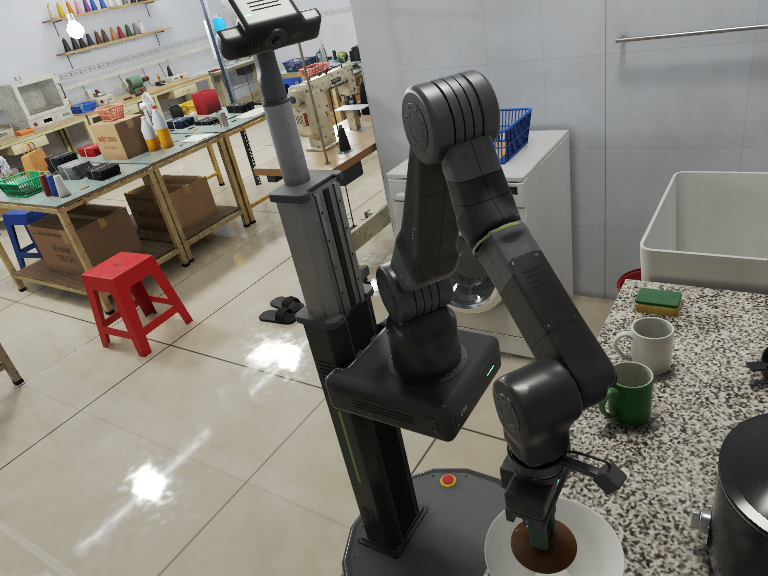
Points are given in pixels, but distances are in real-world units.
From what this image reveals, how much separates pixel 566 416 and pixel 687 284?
104.5cm

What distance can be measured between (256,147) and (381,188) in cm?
264.6

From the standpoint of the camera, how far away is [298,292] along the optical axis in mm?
3494

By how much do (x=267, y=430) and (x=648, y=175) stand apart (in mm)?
1935

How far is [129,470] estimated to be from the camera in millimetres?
2406

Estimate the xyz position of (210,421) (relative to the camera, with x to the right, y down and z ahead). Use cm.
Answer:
(-77.3, 59.5, 258.6)

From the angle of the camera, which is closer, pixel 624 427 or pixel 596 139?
pixel 624 427

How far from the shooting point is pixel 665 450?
1.03 m

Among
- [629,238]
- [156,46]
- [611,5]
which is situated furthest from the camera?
[156,46]

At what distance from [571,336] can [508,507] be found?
216 mm

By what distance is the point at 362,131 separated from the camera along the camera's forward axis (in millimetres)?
3408

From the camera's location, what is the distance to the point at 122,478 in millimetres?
2372

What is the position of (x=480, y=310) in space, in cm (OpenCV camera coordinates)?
(41.3, 9.6, 248.7)

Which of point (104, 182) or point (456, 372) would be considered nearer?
point (456, 372)

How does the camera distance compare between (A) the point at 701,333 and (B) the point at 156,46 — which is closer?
(A) the point at 701,333

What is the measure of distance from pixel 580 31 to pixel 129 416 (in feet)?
8.50

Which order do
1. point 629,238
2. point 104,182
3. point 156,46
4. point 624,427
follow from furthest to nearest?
1. point 156,46
2. point 104,182
3. point 629,238
4. point 624,427

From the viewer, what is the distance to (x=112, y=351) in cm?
329.0

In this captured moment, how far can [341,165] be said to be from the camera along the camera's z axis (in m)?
2.93

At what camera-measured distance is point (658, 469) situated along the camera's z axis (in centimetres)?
100.3

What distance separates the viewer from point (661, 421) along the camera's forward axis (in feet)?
3.59

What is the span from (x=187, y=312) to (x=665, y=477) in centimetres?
291.6

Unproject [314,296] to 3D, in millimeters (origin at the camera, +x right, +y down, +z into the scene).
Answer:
(-143, 18, 1198)
